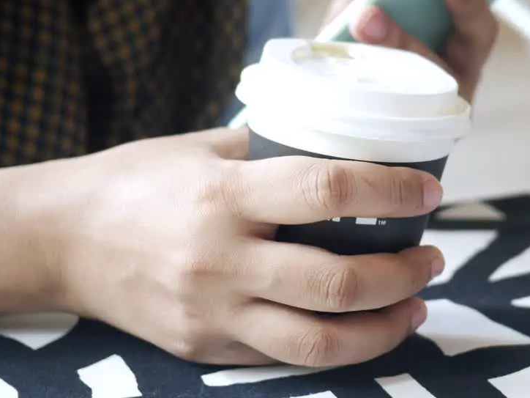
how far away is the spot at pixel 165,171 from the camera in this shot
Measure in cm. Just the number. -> 57.3
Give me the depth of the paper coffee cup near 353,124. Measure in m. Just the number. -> 0.527
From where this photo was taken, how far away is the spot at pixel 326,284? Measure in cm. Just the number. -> 54.6
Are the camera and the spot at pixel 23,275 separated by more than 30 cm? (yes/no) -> yes
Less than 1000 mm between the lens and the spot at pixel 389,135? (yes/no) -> yes
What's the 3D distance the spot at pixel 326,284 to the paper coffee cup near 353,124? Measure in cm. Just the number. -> 6.6
